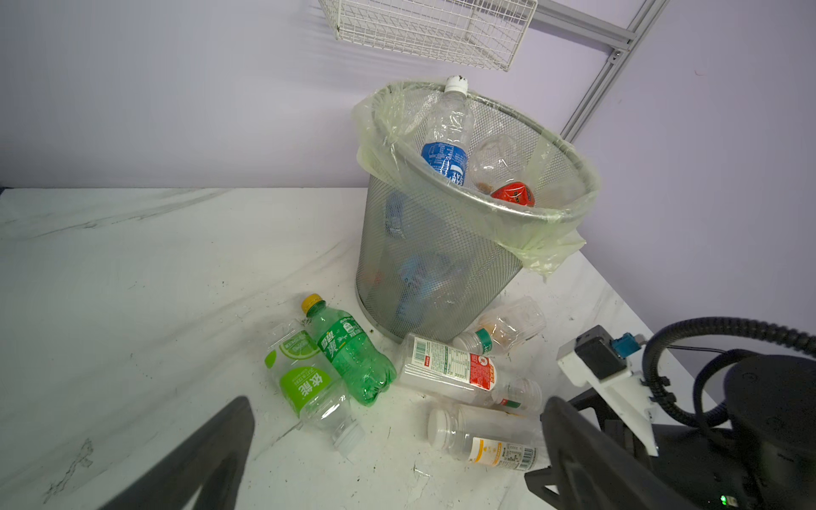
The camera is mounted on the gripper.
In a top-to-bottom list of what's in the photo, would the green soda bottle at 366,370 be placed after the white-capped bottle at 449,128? yes
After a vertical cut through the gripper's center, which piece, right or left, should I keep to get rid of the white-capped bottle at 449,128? left
